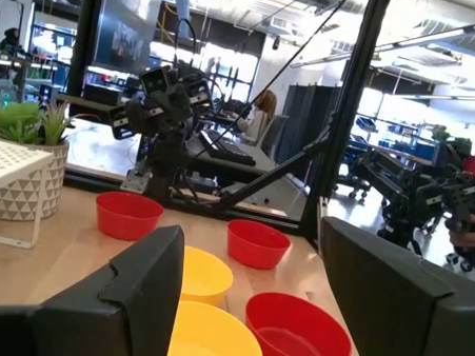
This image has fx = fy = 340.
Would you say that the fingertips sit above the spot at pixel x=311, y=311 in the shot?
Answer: yes
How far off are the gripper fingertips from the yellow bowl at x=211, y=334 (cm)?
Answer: 29.7
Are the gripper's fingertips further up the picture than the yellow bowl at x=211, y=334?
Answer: yes
